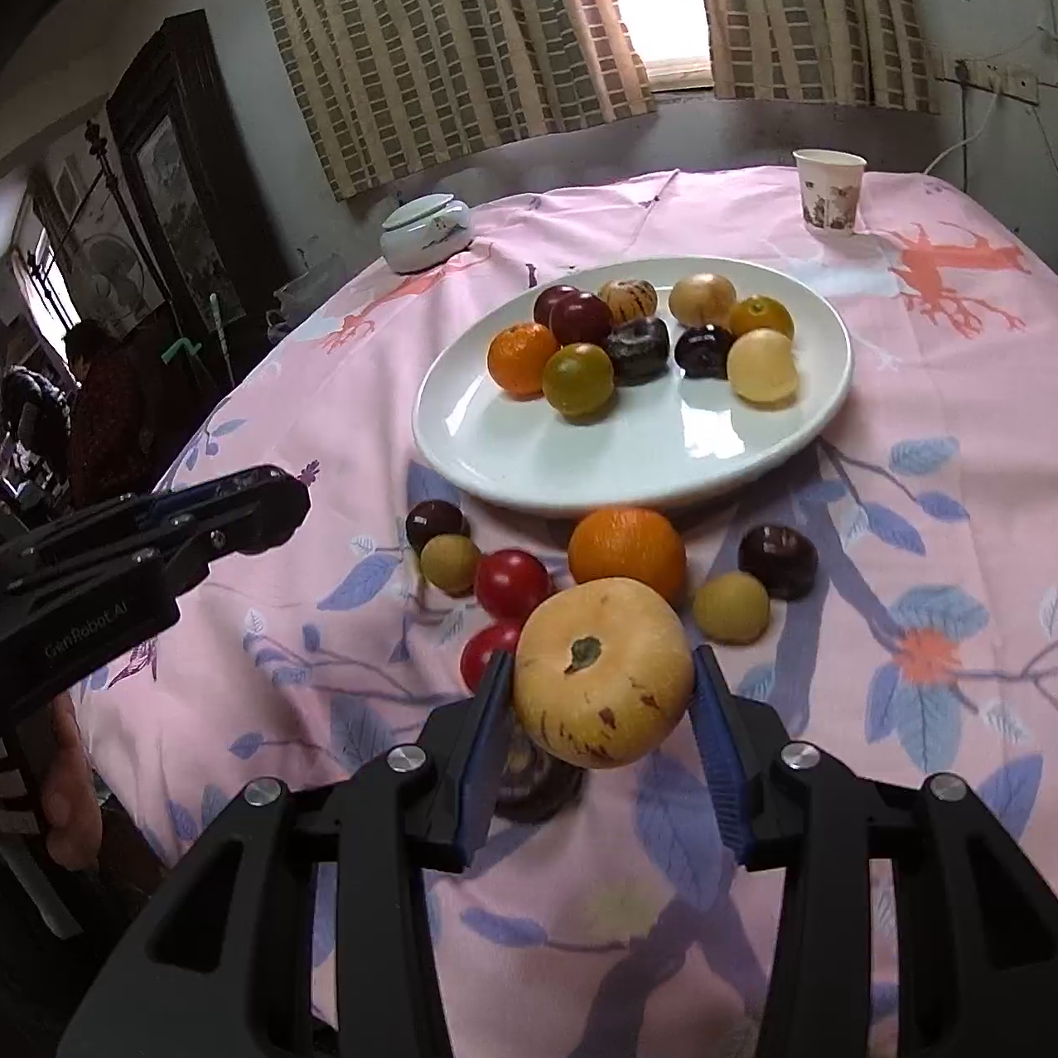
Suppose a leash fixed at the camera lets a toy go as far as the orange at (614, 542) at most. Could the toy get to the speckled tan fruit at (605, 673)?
yes

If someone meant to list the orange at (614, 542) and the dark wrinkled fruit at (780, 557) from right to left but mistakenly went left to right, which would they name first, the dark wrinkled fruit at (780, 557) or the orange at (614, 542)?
the orange

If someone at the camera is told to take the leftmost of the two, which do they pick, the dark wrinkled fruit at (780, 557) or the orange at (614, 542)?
the orange

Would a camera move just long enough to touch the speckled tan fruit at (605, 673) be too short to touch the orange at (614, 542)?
yes

